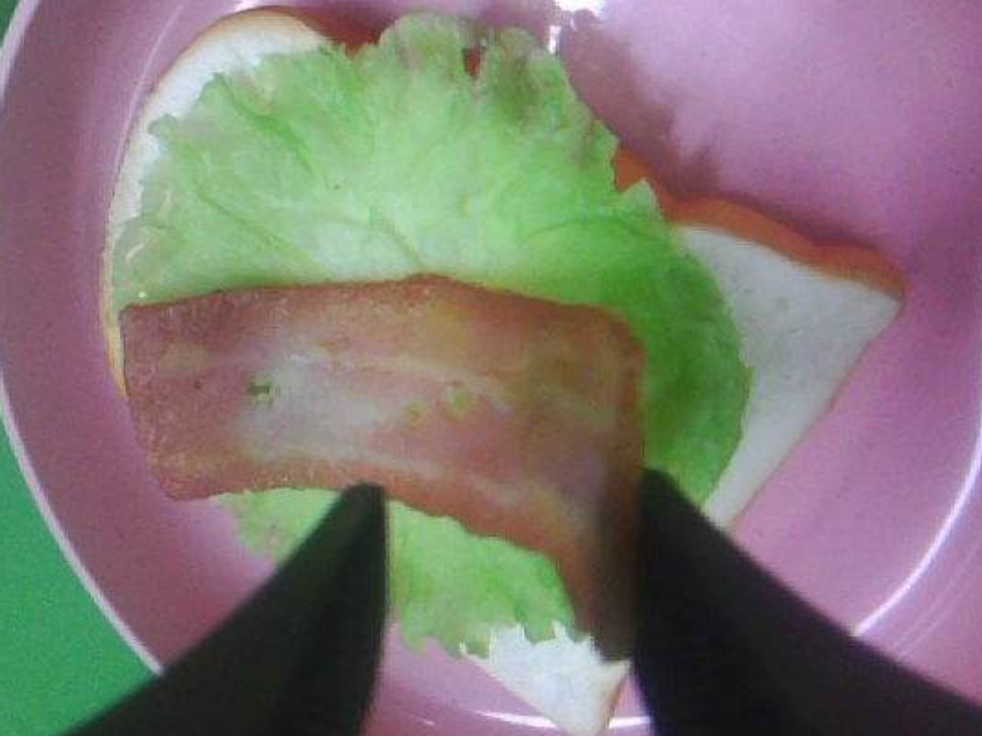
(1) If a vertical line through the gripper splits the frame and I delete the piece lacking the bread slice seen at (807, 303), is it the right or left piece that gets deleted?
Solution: Left
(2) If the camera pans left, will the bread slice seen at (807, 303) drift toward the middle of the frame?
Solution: No
